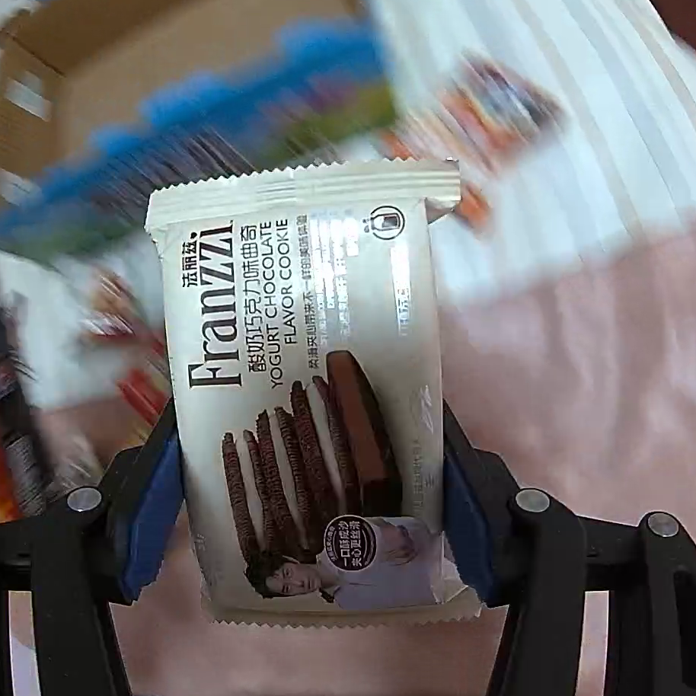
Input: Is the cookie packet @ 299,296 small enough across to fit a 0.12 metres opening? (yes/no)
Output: Yes.
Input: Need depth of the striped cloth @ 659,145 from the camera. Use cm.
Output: 27.7 centimetres.
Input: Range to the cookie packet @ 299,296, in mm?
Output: 99 millimetres.
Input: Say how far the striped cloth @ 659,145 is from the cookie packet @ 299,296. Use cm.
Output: 34.1 centimetres.
